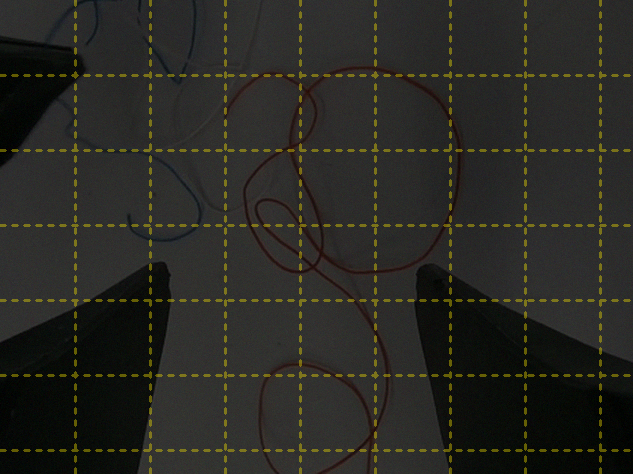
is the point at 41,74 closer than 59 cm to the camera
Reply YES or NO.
YES.
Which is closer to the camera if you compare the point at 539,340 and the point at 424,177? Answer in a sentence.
Between the point at 539,340 and the point at 424,177, the one closer to the camera is the point at 539,340.
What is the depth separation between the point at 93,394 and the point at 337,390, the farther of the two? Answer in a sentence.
Taking the point at 93,394 as the reference, the point at 337,390 is farther away by 25.8 cm.
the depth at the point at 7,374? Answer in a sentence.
The camera sees the point at 7,374 at a depth of 7.1 cm.
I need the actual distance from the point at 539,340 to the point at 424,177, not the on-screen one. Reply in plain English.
Straight-line distance, the point at 539,340 to the point at 424,177: 22.3 cm.
